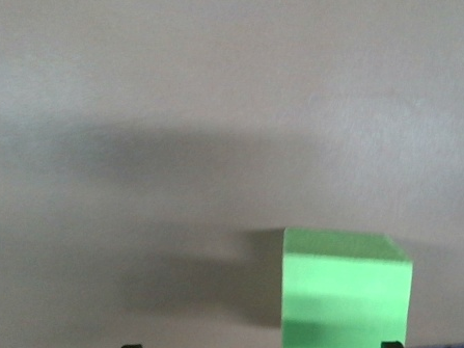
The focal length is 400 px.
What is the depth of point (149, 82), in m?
0.226
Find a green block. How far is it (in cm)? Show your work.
Location: (346, 279)
Opposite edges: (283, 301), (407, 311)
Size in pixels = sqrt((407 - 283)^2 + (311 - 301)^2) = 124 px
Real size: about 5.7 cm
Depth = focal length * real size / size in pixels = 400 * 5.7 / 124 = 18.4 cm
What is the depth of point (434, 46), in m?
0.224
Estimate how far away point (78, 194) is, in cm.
23.5
